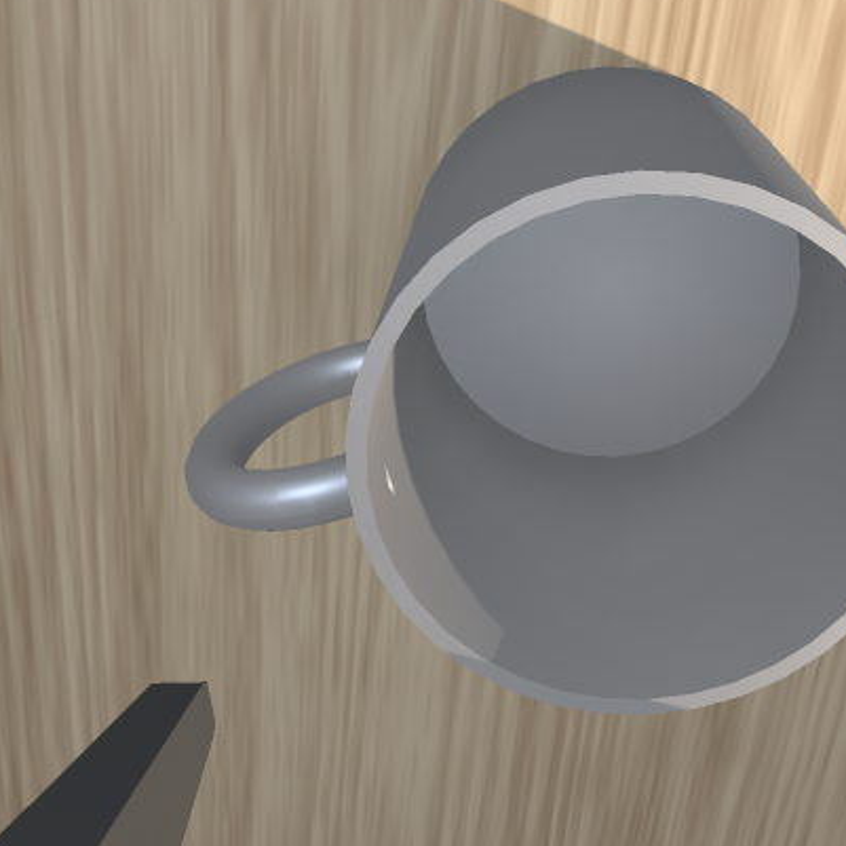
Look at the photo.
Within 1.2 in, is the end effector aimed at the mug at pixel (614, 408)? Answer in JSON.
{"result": false}
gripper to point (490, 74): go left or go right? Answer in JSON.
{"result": "left"}
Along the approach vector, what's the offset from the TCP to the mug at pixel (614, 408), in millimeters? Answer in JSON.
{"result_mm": 160}
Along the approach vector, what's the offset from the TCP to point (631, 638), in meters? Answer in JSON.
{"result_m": 0.084}
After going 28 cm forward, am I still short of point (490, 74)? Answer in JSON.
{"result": false}
